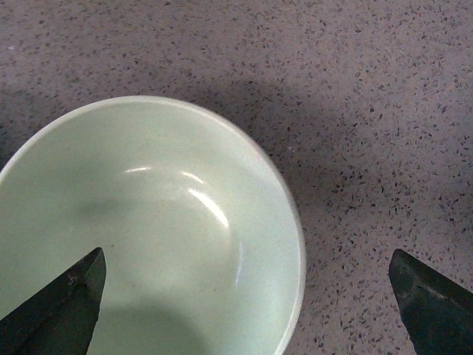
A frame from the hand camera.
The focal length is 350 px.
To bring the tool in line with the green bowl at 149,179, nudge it left.
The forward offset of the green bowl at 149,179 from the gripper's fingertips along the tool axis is 0.077 meters.
